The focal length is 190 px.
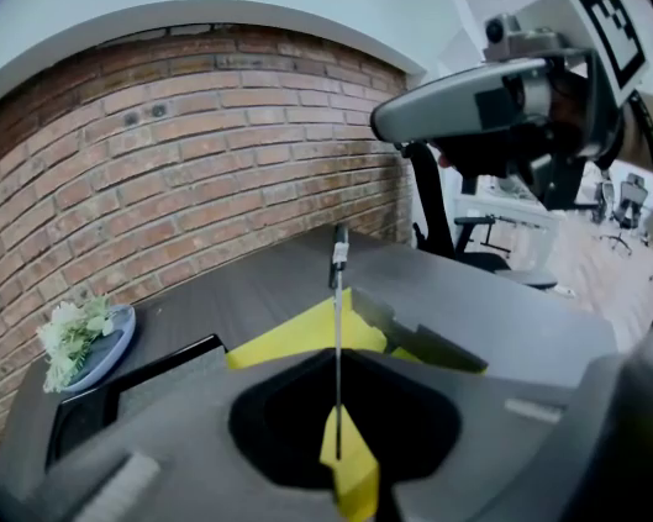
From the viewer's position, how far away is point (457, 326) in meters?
0.222

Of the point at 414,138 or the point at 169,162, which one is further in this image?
the point at 169,162

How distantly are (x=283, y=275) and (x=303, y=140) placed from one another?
1.462 feet

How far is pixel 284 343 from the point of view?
22.4cm

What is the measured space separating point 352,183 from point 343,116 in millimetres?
263

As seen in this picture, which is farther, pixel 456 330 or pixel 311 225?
pixel 311 225

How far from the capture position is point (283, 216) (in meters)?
0.588

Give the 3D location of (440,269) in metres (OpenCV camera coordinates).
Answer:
(0.234, 0.018, 0.348)

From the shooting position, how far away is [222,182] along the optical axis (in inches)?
17.64

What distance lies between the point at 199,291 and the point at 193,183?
27.8 cm

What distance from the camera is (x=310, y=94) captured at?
493 mm

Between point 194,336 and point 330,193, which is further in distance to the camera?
point 330,193

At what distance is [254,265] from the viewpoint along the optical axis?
483 millimetres

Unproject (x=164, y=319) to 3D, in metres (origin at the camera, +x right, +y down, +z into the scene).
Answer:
(-0.348, 0.125, 0.321)

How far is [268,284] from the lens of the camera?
39.5cm

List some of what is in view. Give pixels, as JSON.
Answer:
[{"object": "black handle", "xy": [337, 247]}, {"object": "blade", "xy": [337, 341]}]

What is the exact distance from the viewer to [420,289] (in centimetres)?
30.7

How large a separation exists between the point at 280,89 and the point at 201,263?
57.1 cm
